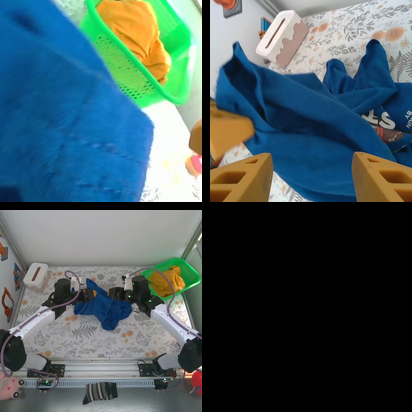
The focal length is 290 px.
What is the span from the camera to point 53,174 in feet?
0.20

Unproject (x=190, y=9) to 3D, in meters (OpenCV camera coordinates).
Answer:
(0.249, -0.252, 0.785)

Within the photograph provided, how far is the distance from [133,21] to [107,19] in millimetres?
56

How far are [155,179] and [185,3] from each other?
0.52m

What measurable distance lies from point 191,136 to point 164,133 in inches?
17.70

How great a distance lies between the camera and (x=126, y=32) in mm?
571

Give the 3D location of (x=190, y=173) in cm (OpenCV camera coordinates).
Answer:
(19.5, 15.9, 59.9)

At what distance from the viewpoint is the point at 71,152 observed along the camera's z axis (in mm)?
64

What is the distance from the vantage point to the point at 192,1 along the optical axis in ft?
2.55

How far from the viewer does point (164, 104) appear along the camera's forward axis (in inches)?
26.58

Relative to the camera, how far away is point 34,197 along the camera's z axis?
0.06 meters

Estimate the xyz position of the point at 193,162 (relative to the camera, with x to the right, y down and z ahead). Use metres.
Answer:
(0.201, 0.134, 0.596)

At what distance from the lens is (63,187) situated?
60mm

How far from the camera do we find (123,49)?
1.533ft

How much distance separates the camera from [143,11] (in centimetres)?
60.5
